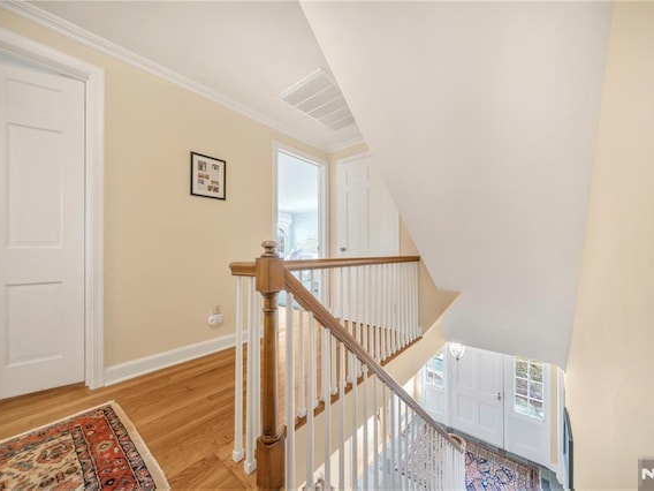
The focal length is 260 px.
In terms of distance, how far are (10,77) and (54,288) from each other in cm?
130

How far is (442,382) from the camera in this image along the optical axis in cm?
469

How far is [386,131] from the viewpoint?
1621 millimetres

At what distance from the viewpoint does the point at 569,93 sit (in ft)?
3.50

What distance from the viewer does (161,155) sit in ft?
7.08

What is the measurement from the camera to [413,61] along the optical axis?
50.1 inches

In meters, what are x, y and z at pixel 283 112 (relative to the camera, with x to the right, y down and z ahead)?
(-0.43, -1.38, 2.71)

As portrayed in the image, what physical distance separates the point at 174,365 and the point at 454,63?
278cm

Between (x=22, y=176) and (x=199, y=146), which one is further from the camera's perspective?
(x=199, y=146)

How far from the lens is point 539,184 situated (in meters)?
1.39

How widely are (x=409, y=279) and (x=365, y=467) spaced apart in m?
1.72

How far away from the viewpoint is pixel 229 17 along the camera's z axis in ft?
5.38

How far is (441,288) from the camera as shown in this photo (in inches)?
100

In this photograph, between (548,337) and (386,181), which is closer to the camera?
(386,181)

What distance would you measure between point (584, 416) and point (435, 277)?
1.33 m

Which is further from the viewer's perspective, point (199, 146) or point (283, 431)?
point (199, 146)

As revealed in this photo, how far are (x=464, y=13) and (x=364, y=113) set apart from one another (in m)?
0.66

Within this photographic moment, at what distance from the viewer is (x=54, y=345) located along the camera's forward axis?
5.94ft

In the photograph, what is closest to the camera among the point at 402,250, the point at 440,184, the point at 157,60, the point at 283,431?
the point at 283,431

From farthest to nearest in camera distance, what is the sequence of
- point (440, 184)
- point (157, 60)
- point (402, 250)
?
1. point (402, 250)
2. point (157, 60)
3. point (440, 184)

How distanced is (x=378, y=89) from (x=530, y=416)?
5.17 m

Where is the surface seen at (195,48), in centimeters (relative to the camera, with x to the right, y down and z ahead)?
(-94, -142, 193)

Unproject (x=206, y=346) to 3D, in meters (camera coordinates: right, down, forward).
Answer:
(-1.05, 0.90, 2.37)
